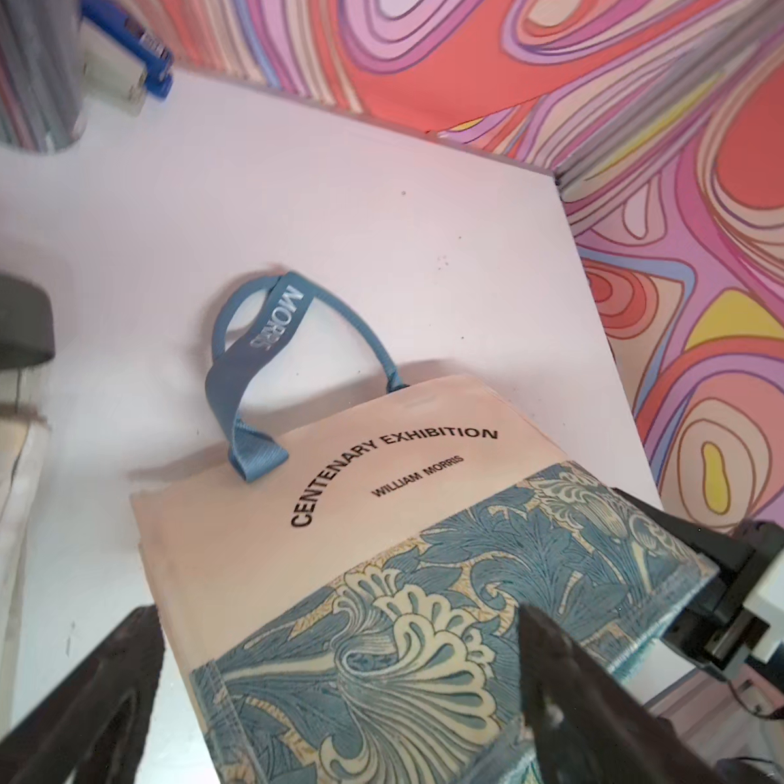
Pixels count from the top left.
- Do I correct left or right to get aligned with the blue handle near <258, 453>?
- Left, judging by the image.
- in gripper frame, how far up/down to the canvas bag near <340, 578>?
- You'd move 9.9 centimeters down.
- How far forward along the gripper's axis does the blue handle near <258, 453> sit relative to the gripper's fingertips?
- 19.5 centimeters ahead.
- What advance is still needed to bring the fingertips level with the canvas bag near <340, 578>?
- That'd be 9.9 centimeters.
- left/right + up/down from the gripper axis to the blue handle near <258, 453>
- Move 5.3 centimeters left and 9.3 centimeters down.
